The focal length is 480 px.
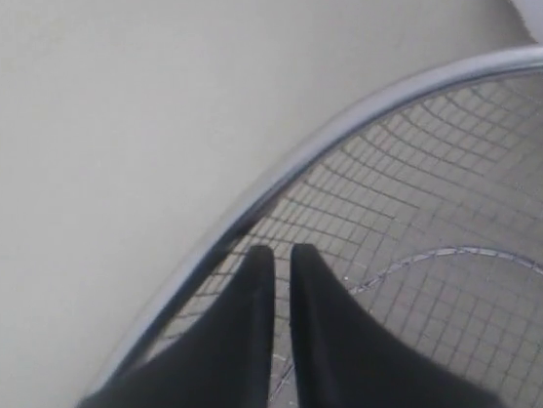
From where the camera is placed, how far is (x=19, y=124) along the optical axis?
18.0 cm

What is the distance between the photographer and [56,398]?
0.568 feet

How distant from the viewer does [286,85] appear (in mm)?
181

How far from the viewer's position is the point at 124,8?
0.600ft

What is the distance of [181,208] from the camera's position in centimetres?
17.8

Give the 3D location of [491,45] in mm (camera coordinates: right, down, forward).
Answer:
(85, -61, 183)

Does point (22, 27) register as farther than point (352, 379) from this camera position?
Yes

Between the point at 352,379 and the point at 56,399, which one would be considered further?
the point at 56,399

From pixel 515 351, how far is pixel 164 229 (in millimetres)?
136

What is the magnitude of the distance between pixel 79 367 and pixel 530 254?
0.170m

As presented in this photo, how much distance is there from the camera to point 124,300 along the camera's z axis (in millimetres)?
175

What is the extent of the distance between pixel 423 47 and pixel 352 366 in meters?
0.146

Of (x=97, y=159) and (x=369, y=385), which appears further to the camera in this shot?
(x=97, y=159)

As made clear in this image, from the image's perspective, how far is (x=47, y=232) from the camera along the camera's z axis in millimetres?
177

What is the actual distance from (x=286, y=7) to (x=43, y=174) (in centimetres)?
11.0

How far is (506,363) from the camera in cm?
17.7

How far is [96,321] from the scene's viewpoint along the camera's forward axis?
17.5cm

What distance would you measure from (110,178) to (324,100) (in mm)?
85

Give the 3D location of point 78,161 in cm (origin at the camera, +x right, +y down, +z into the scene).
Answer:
(-7.1, -1.6, 17.9)

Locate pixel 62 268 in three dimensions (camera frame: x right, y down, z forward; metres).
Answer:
(-0.075, 0.023, 0.176)
